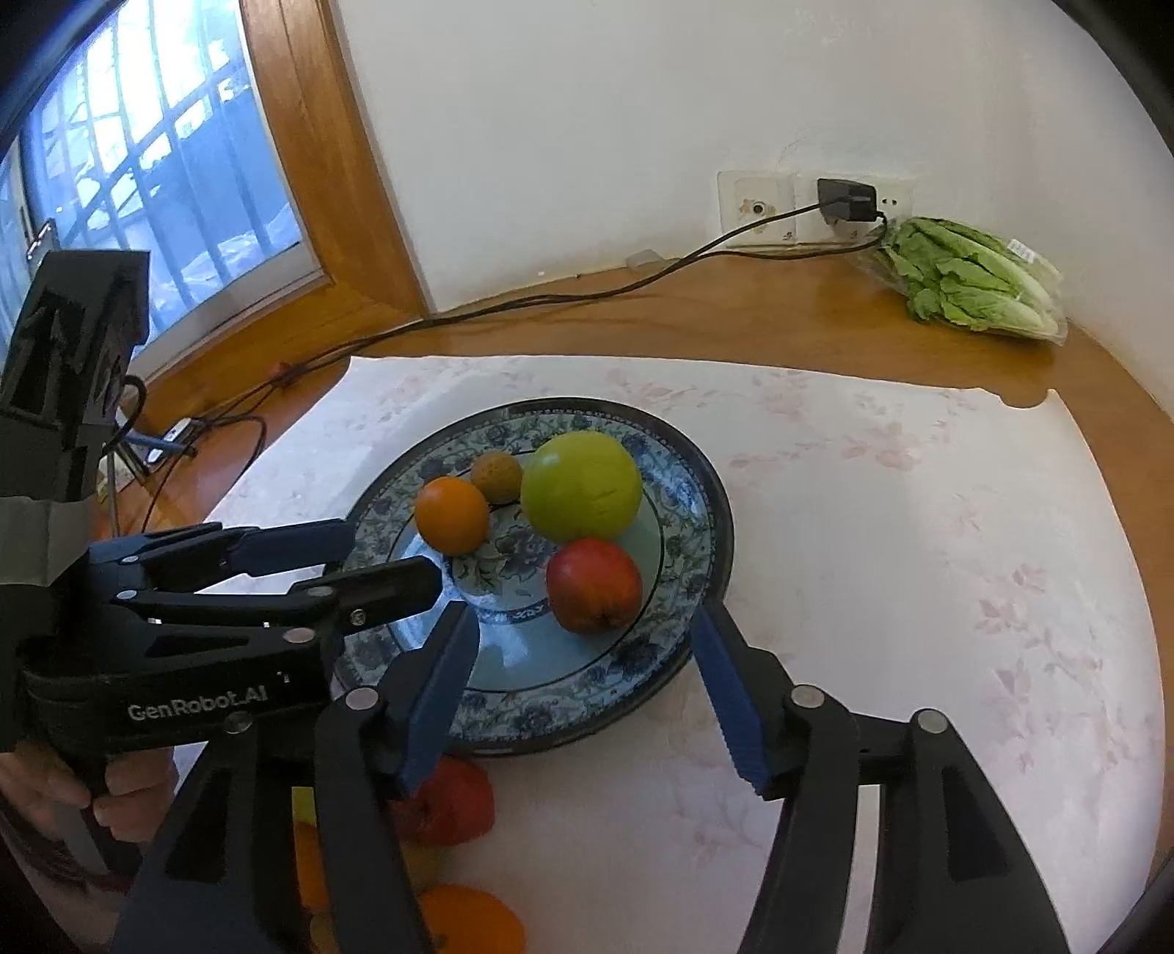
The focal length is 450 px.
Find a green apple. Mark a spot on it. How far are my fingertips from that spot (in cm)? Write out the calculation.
Where the fingertips would meet: at (594, 615), depth ≈ 12.9 cm
Green apple: at (580, 481), depth ≈ 15.9 cm
Ahead = object depth - fingertip depth = 15.9 - 12.9 = 3.0 cm
Right of the fingertips ≈ -0.5 cm
Down from the fingertips ≈ -4.0 cm
Total distance = √(ahead² + right² + down²) = √(3.0² + (-0.5)² + (-4.0)²) = 5.0 cm
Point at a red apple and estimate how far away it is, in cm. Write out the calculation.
Pixel: (593, 581)
Edge pixels: (584, 538), (604, 630)
Size in the image = √((604 - 584)² + (630 - 538)²) = 94 px
True size ≈ 3.1 cm
Depth = focal length · true size / size in the image = 450 · 3.1 / 94 = 14.8 cm
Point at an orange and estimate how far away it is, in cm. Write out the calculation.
Pixel: (450, 508)
Edge pixels: (452, 476), (452, 555)
Size in the image = 555 - 476 = 79 px
True size ≈ 3.3 cm
Depth = focal length · true size / size in the image = 450 · 3.3 / 79 = 18.8 cm
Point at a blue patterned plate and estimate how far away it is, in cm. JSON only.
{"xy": [544, 687], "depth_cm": 14.1}
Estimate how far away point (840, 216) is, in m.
0.347
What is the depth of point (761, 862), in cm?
9.2
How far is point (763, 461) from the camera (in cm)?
20.2
